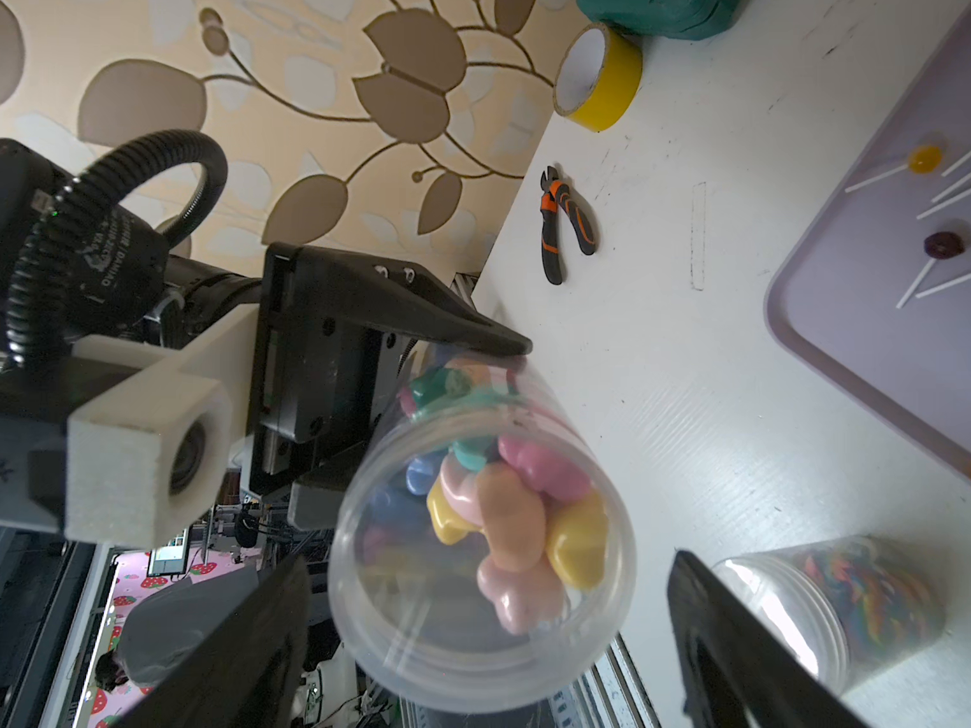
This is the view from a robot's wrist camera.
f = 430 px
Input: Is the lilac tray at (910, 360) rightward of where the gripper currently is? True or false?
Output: true
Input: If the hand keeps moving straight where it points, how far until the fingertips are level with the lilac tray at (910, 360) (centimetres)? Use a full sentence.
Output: Along the gripper's pointing direction, the lilac tray at (910, 360) lies ahead of the fingertips by 14.4 cm.
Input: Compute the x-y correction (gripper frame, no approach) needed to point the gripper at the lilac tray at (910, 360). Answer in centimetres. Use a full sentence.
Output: Aligning the claw with the lilac tray at (910, 360) in the gripper's frame takes 23.6 cm to the right and 2.7 cm down.
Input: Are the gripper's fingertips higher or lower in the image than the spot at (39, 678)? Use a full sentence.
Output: The gripper's fingertips are higher in the image.
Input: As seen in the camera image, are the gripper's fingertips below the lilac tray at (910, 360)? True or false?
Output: True.
